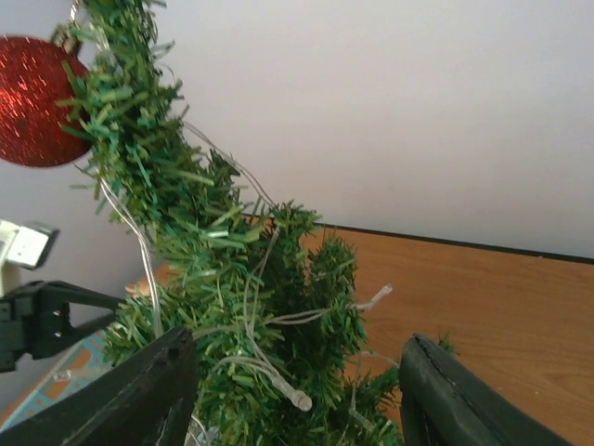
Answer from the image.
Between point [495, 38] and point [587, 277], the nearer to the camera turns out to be point [495, 38].
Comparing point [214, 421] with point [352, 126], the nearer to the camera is point [214, 421].
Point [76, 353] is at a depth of 0.578 meters.
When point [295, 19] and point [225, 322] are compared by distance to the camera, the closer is point [225, 322].
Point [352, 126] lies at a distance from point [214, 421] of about 0.516 meters.
